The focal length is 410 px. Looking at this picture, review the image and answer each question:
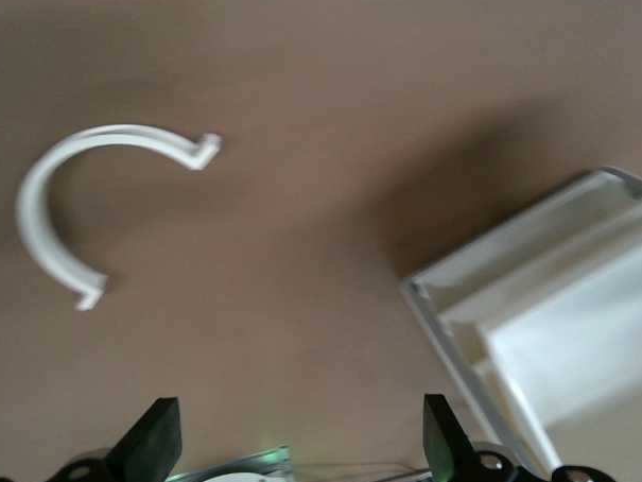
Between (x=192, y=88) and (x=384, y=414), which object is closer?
(x=192, y=88)

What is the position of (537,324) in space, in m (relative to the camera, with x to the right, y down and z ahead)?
(0.159, 0.061, 0.297)

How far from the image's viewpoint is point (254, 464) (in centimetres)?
61.5

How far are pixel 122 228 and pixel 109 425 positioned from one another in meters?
0.28

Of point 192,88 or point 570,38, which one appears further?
point 570,38

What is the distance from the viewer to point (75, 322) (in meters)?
0.41

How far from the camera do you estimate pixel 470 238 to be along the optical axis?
18.90 inches

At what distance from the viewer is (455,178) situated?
1.411 ft

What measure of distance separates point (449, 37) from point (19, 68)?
32.8 centimetres

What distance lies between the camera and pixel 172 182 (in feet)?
1.17

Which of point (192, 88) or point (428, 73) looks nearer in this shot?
point (192, 88)

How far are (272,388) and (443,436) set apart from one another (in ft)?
1.47

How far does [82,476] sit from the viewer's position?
10.2 centimetres

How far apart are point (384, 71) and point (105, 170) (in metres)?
0.25

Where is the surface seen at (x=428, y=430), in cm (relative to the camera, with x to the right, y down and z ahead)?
(3.7, 6.6, 14.1)

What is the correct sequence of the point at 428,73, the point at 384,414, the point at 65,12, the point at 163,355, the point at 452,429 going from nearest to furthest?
the point at 452,429 → the point at 65,12 → the point at 428,73 → the point at 163,355 → the point at 384,414

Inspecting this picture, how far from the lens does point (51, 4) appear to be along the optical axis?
0.28m

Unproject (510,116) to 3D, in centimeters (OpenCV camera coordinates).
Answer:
(19.0, -12.4, 40.6)

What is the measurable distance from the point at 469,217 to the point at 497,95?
13.4 centimetres

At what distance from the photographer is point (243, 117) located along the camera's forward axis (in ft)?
1.12

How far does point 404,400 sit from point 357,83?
0.48 m

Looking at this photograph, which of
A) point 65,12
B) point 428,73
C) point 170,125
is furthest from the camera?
point 428,73

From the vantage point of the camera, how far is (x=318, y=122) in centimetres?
36.1
